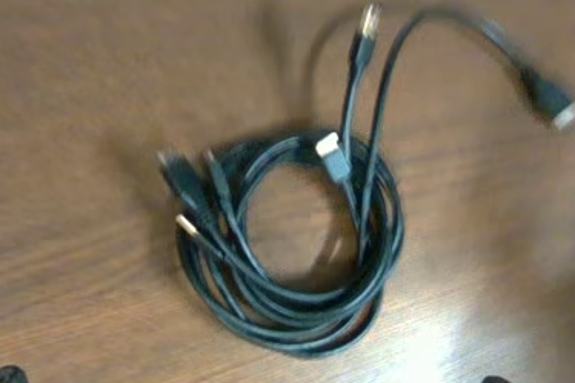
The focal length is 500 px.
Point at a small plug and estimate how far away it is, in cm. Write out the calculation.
Pixel: (328, 145)
Edges: (324, 137), (345, 180)
Apparent size = √((345 − 324)² + (180 − 137)²) = 48 px
Actual size ≈ 2.9 cm
Depth = focal length × actual size ÷ apparent size = 500 × 2.9 ÷ 48 = 30.2 cm
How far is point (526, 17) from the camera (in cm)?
38.6
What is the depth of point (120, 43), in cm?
29.3
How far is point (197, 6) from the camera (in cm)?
31.1
